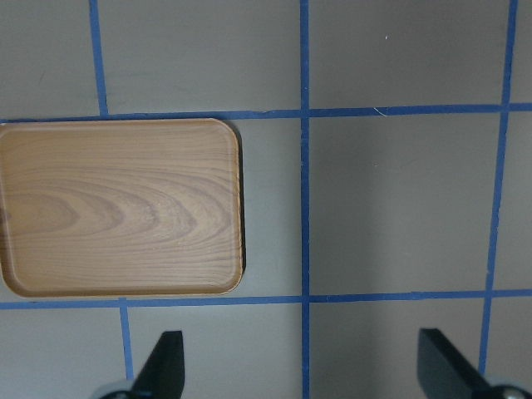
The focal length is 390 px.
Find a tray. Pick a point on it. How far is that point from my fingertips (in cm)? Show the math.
Where the fingertips would meet: pixel (298, 339), depth ≈ 16.0 cm
Tray: pixel (119, 208), depth ≈ 48.7 cm
Forward = object depth − fingertip depth = 48.7 − 16.0 = 32.7 cm
Right of the fingertips ≈ -20.0 cm
Down from the fingertips ≈ -4.8 cm
Straight-line distance = √(forward² + right² + down²) = √(32.7² + (-20.0)² + (-4.8)²) = 38.6 cm
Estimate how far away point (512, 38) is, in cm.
45.1
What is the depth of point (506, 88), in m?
0.462
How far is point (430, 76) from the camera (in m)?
0.459
